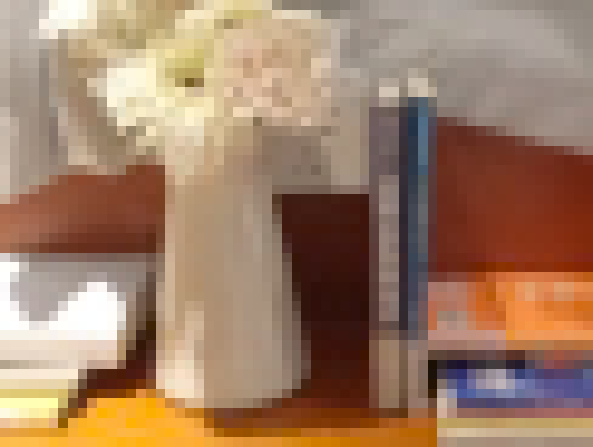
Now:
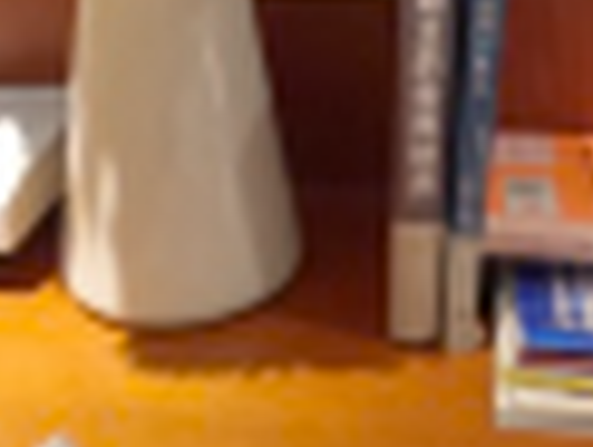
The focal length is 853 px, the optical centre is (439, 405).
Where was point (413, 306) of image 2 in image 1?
[386, 388]
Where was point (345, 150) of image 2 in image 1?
[329, 297]
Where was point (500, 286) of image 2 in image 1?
[439, 373]
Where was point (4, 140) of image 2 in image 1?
[102, 292]
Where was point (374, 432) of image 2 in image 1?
out of view
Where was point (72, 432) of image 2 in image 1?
out of view
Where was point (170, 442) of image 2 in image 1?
out of view
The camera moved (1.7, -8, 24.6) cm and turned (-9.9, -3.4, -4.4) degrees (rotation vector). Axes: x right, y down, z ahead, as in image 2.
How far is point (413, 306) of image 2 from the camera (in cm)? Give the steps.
Match in image 1: (386, 388)
Lens distortion: small
Corrected for the turn = (386, 388) rotated by (9.9, 3.4, 4.4) degrees = (443, 237)
Parallax in y = 237 - 306 = -69 px
Pixels from centre = 237 - 405 = -168 px
Depth = (focal length * move down - pixels from centre * move ahead) / parallax = (853 * (-8) - (-168) * 24.6) / (-69) = (-6824 - (-4132.8)) / (-69) = -2691.2 / (-69) = 39.0 cm
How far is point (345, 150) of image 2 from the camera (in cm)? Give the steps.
Match in image 1: (329, 297)
Lens distortion: too large to triangulate
Depth ≈ 53.0 cm
